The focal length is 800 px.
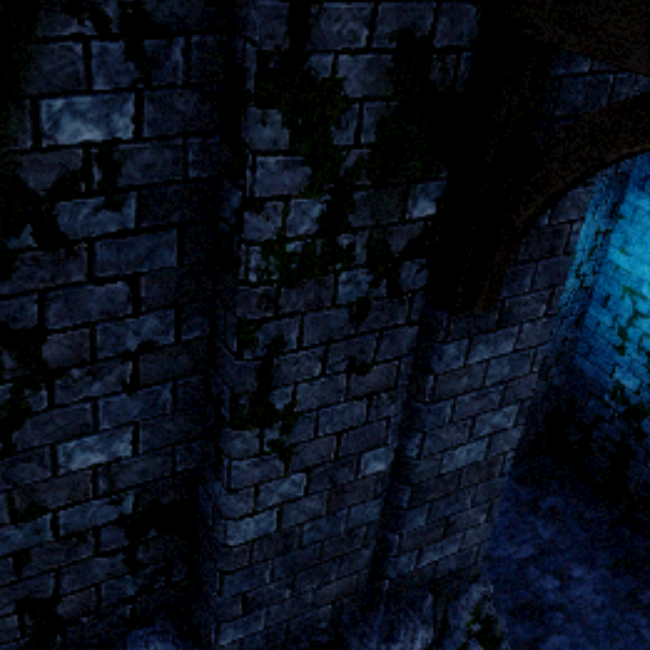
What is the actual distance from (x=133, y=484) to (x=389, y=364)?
1345 mm

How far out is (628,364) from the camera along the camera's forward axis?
1007cm

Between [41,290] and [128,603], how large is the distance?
2.01 m

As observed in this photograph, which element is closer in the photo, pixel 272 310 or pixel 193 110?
pixel 193 110

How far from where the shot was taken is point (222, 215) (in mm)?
3176

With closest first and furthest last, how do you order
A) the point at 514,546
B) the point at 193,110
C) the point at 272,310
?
the point at 193,110
the point at 272,310
the point at 514,546

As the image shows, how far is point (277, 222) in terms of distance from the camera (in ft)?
10.1

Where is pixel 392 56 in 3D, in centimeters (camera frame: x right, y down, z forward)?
(24, -102, 294)

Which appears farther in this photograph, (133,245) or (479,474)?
(479,474)

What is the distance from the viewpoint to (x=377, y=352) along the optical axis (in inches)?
149

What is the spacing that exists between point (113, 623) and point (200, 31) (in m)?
3.08

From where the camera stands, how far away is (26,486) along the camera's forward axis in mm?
3456

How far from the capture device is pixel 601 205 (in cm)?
926

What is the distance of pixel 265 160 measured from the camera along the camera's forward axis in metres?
2.88

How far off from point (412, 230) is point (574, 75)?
978mm

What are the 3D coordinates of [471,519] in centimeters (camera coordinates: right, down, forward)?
(85, 114, 504)

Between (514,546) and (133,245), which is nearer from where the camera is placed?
(133,245)

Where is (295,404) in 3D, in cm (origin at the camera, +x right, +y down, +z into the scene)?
(-15, 35, 367)

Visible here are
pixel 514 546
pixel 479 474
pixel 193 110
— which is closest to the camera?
pixel 193 110

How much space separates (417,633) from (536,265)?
242cm

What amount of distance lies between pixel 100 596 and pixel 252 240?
216 centimetres

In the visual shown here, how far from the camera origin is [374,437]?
4109 millimetres

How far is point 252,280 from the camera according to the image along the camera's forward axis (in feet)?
10.4
